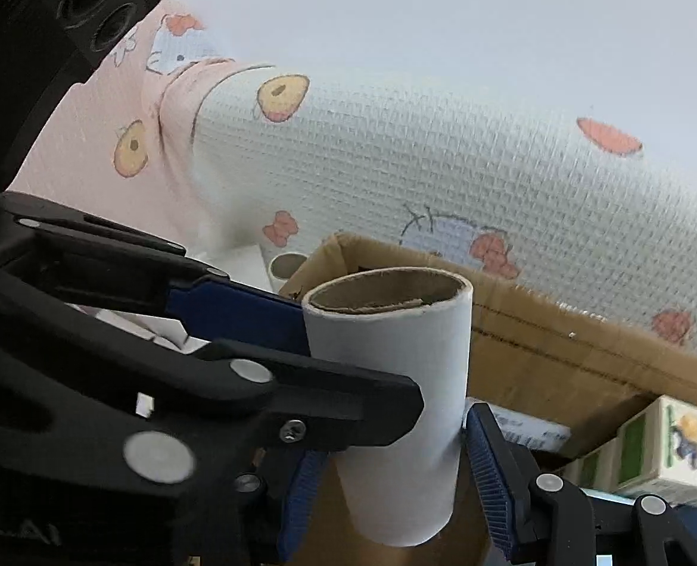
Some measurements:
Q1. What's the camera's distance to the spot at x=428, y=512 (centimeters)? A rough figure will do.
A1. It's 10 cm away.

Q2. Which one's nearer, the spot at x=647, y=198 or the spot at x=506, y=203?
A2. Looks like the spot at x=647, y=198.

Q3. Depth estimate for the spot at x=483, y=278, please. I need it in centimeters. A rough figure will do.
A3. The depth is 16 cm.

